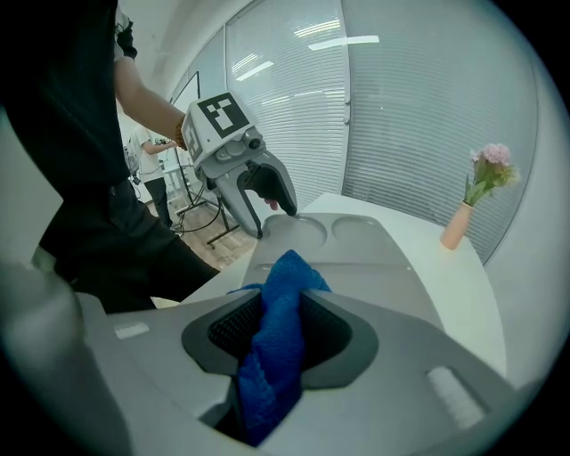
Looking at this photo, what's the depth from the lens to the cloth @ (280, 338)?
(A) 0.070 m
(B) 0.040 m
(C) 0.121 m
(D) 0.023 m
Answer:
A
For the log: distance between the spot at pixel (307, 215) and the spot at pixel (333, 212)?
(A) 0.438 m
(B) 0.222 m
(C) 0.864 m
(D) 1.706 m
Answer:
B
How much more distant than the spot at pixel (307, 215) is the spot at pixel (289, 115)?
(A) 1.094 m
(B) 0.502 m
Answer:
B
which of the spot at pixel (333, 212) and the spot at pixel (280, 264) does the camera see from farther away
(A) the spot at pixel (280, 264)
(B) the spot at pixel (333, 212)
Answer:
B
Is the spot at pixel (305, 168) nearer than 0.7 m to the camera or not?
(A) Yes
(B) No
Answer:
B
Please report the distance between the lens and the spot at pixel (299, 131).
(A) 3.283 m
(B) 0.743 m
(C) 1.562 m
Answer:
B
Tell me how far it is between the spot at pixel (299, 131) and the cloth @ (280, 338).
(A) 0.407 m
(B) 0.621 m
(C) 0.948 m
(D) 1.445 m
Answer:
C
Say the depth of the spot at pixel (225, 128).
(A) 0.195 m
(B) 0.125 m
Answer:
B
